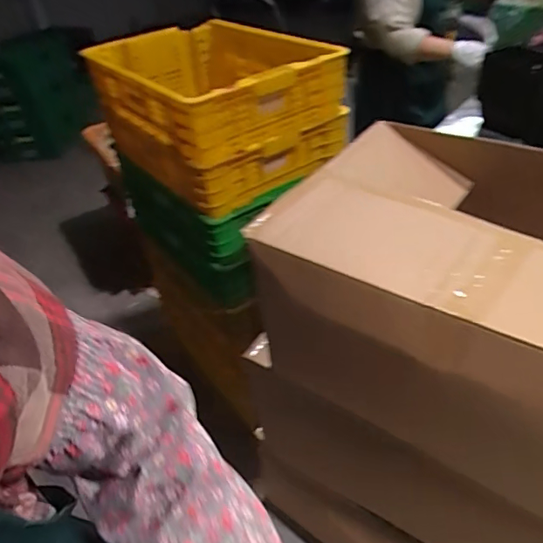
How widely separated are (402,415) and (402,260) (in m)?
0.231

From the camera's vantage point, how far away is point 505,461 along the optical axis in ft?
2.051

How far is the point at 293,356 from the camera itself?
82.1 cm

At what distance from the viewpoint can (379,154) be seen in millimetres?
887

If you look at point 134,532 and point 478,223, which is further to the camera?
point 478,223

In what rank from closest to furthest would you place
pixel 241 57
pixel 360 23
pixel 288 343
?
pixel 288 343 → pixel 241 57 → pixel 360 23

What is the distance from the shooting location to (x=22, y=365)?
229 mm

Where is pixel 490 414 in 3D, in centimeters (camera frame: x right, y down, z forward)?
(25.4, 16.6, 57.0)

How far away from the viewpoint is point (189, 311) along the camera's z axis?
5.240ft

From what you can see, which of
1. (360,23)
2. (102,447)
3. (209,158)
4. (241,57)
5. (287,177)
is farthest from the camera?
(360,23)

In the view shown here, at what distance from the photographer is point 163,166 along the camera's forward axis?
43.60 inches

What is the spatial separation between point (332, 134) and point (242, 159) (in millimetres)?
255

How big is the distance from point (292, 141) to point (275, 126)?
0.233ft

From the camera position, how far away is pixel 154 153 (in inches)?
44.05

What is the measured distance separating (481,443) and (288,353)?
0.324m

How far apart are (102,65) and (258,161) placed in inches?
16.26

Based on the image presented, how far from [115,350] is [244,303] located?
2.650 feet

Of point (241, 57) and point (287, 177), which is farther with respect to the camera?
point (241, 57)

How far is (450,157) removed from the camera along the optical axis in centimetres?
89.9

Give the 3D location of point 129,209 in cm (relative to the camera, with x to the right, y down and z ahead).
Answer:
(-47.3, -20.5, 163.2)

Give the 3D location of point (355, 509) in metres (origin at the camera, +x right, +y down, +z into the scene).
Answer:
(0.174, 0.491, 1.010)

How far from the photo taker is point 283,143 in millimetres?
1044

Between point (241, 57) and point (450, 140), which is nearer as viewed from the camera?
point (450, 140)
